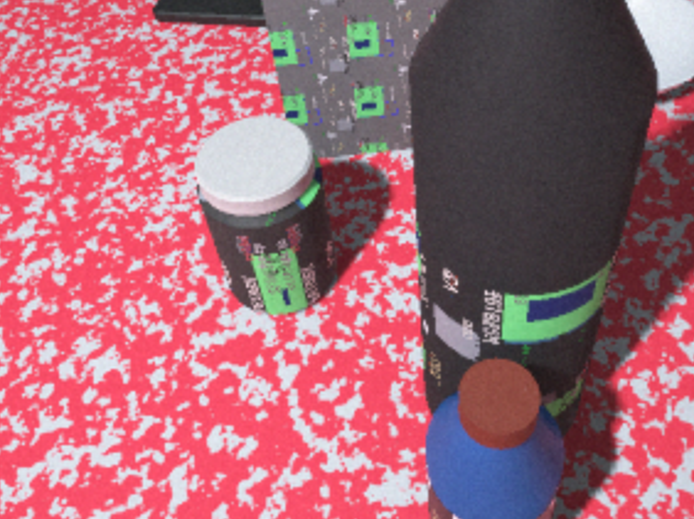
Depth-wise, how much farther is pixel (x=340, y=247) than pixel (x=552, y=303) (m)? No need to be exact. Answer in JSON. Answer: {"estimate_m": 0.21}
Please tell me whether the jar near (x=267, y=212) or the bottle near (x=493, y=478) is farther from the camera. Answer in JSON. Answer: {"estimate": "jar"}
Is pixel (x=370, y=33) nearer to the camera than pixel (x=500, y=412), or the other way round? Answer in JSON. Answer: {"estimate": "pixel (x=500, y=412)"}
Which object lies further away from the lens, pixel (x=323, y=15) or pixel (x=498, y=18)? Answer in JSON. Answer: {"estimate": "pixel (x=323, y=15)"}
